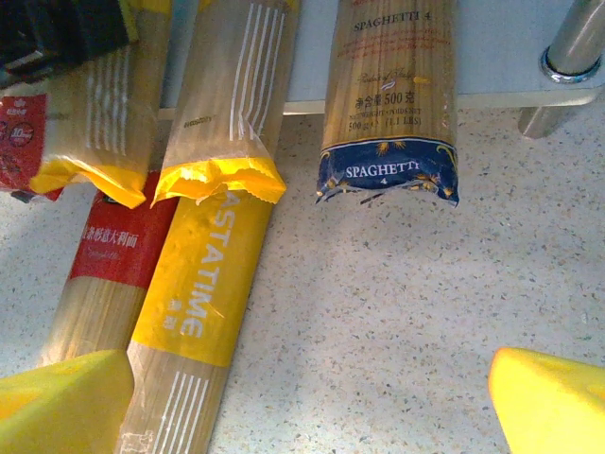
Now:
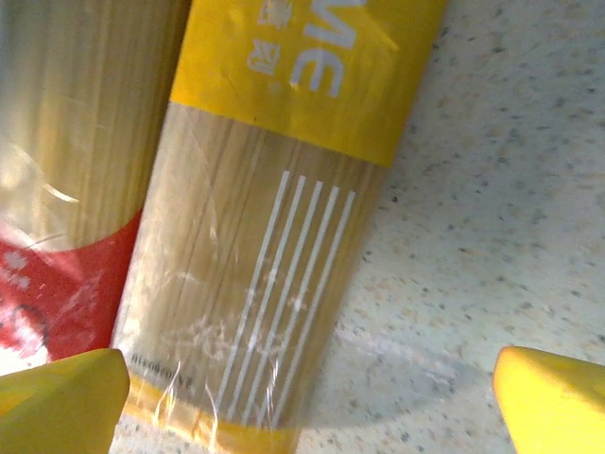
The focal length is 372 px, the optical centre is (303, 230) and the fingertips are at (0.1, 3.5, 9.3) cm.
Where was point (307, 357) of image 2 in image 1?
out of view
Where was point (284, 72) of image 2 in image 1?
[178, 328]
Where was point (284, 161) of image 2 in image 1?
[177, 367]
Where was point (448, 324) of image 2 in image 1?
[264, 451]
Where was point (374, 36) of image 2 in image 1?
[214, 312]
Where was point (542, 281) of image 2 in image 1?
[303, 421]
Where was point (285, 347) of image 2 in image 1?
out of view
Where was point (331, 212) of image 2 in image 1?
[198, 390]
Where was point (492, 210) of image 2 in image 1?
[278, 384]
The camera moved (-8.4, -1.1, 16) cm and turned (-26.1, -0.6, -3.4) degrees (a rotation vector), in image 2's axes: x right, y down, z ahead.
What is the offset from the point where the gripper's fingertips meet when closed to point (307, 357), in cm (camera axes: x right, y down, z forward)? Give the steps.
In image 1: out of view, so can't triangulate
Depth by eye ≈ 13.6 cm
Right of the camera = (x − centre x) × depth / focal length = (307 − 303) × 13.6 / 372 = 0.1 cm
Down from the camera = (y − centre y) × depth / focal length = (357 − 230) × 13.6 / 372 = 4.6 cm
From the fingertips = (right, down, depth) − fingertips = (0.1, 4.6, 13.6) − (0.1, 3.5, 9.3) = (0.0, 1.1, 4.3) cm
If I closed now, would that point be between the fingertips? no
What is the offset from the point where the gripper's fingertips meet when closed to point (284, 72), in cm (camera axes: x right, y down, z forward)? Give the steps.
In image 1: (178, 328)
Lens distortion: small
With the camera's turn undone = (178, 328) rotated by (26.1, 0.6, 3.4) degrees = (183, 148)
Disparity in x = 183 − 284 = -101 px
Pixels from centre = 183 − 303 = -120 px
Depth = (focal length × move right − pixels from centre × move ahead) / disparity = (372 × (-8.4) − (-120) × 16) / (-101) = (-3124.8 − (-1920)) / (-101) = -1204.8 / (-101) = 11.9 cm
Right of the camera = (x − centre x) × depth / focal length = (284 − 303) × 11.9 / 372 = -0.6 cm
Down from the camera = (y − centre y) × depth / focal length = (72 − 230) × 11.9 / 372 = -5.1 cm
From the fingertips = (right, down, depth) − fingertips = (-0.6, -5.1, 11.9) − (0.1, 3.5, 9.3) = (-0.7, -8.6, 2.6) cm
If I closed now, would that point be between the fingertips? no
